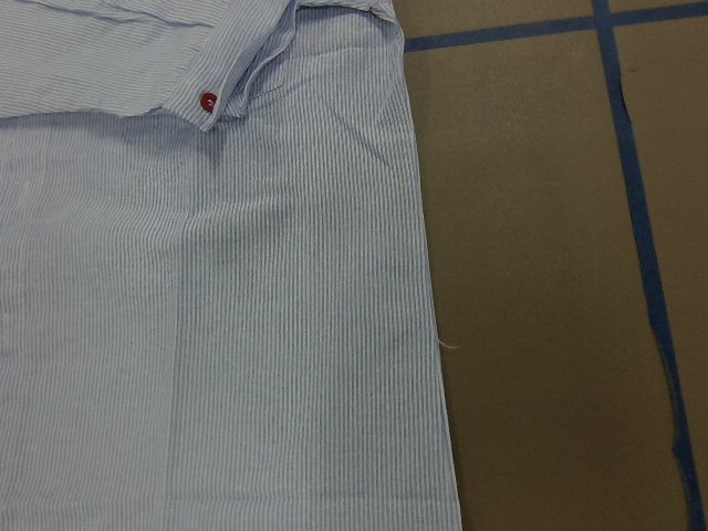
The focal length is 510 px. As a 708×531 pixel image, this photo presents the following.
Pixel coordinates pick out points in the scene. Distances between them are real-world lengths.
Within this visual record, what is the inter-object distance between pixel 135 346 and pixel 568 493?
10.04 inches

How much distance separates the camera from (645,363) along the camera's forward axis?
270mm

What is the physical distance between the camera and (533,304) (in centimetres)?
28.5

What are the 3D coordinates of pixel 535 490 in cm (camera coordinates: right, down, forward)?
(9.3, 11.6, 26.2)

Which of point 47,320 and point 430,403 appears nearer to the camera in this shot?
point 430,403

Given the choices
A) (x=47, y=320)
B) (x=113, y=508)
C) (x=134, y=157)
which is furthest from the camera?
(x=134, y=157)

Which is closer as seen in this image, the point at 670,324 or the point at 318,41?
the point at 670,324

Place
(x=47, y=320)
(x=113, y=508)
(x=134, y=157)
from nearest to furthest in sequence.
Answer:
(x=113, y=508), (x=47, y=320), (x=134, y=157)

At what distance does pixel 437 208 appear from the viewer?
1.005ft

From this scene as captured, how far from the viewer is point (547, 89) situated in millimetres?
315

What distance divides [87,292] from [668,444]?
340 millimetres

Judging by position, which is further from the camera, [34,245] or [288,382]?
[34,245]

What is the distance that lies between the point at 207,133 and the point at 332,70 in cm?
9.2

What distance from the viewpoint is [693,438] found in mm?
258

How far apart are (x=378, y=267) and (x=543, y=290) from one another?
0.093m

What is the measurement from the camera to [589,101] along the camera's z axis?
0.310 meters

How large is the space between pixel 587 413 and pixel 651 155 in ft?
0.500

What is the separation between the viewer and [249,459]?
0.934 ft

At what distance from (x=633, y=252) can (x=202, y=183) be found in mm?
260

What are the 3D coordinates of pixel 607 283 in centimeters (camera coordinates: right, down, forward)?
(13.9, 1.1, 28.2)

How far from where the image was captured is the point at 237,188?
32.7cm

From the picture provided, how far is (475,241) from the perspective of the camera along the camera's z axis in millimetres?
298

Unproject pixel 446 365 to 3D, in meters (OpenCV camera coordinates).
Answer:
(0.050, 0.056, 0.283)
